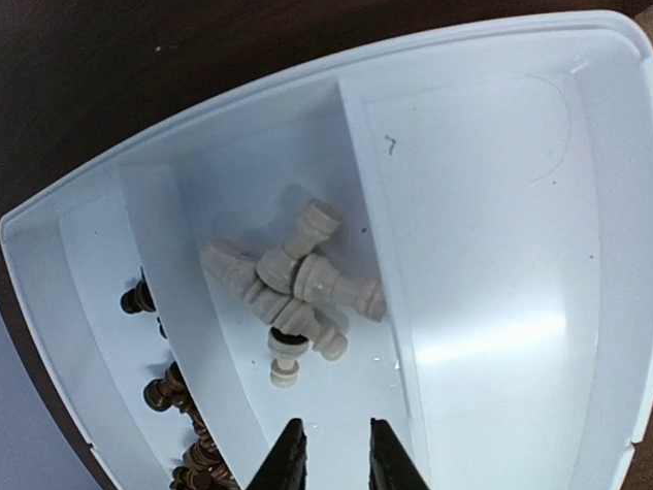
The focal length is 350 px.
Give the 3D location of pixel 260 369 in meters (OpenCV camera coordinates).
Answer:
(-0.029, 0.055, 0.145)

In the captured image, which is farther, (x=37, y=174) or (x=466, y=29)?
(x=37, y=174)

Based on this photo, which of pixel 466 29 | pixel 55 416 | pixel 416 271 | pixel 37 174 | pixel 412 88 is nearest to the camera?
pixel 466 29

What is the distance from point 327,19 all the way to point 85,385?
220mm

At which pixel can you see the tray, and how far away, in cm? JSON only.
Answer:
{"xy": [615, 203], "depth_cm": 8.4}

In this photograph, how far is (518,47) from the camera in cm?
6.7

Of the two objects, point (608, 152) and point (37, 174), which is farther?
point (37, 174)

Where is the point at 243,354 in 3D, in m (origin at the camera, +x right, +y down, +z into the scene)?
(-0.037, 0.048, 0.145)

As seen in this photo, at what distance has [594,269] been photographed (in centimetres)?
10.1

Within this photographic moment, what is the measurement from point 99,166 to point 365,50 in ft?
0.31

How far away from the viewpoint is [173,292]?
121 mm

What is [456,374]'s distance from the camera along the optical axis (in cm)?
12.3

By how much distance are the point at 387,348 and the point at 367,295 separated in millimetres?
23

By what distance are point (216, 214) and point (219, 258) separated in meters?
0.02

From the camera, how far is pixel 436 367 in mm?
125

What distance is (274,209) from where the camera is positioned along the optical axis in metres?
0.13

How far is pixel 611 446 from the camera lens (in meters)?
0.09

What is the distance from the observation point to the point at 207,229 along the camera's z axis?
13.5 cm
